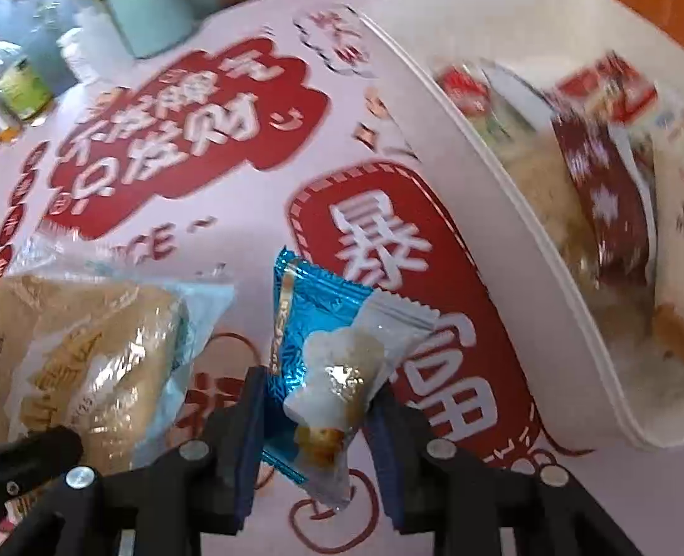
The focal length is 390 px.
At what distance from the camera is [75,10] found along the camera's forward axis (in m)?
0.394

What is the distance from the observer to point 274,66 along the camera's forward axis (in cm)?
34.4

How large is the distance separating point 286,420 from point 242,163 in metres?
0.224

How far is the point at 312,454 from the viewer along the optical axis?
0.098 m

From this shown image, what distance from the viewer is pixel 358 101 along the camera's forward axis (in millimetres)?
290

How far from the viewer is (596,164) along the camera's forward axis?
0.138m

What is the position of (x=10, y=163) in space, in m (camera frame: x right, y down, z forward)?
(-0.502, -0.176, 0.402)

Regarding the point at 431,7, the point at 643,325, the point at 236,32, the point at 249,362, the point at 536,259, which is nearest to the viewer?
the point at 536,259

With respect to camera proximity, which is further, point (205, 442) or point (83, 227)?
point (83, 227)

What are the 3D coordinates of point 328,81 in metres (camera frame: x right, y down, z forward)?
(-0.010, -0.177, 0.312)

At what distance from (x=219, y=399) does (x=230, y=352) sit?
0.089 feet

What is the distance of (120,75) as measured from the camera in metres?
0.436

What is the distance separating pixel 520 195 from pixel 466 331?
0.287ft

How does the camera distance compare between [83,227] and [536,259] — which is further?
[83,227]

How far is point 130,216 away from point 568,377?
0.305m

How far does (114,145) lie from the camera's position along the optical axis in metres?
0.333

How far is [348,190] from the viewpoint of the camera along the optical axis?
24.4 centimetres

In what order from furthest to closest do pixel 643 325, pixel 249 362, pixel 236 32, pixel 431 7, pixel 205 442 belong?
pixel 236 32, pixel 431 7, pixel 249 362, pixel 643 325, pixel 205 442

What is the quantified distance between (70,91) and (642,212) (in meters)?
0.742

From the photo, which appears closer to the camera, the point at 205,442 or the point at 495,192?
the point at 205,442

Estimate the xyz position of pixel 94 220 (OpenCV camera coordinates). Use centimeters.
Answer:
(-21.3, -5.0, 27.9)

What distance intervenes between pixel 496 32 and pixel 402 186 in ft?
0.581

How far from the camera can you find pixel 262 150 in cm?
27.8
